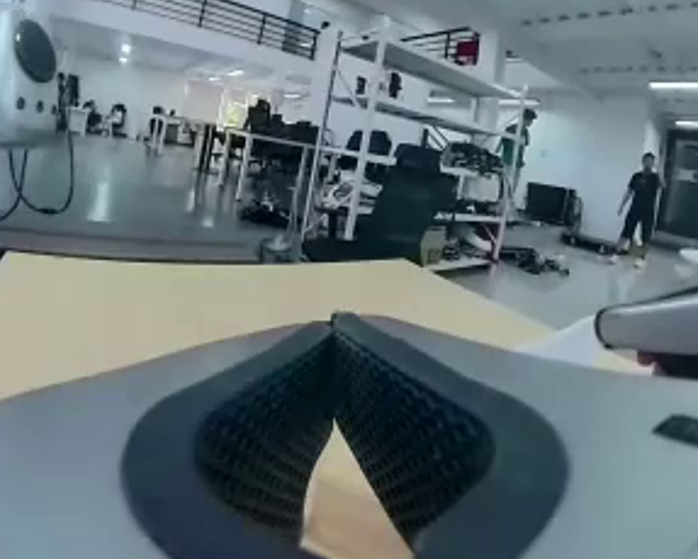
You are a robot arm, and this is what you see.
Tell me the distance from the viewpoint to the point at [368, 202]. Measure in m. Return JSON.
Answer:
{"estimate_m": 2.55}
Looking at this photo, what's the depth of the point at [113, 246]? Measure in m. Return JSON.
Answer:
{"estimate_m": 2.05}
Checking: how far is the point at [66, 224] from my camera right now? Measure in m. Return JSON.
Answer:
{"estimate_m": 2.01}
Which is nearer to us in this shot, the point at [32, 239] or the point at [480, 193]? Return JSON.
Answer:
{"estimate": "point at [32, 239]"}
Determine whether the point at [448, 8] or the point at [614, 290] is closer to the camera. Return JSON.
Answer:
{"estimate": "point at [448, 8]"}
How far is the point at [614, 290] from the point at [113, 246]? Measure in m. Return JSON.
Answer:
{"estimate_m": 4.57}
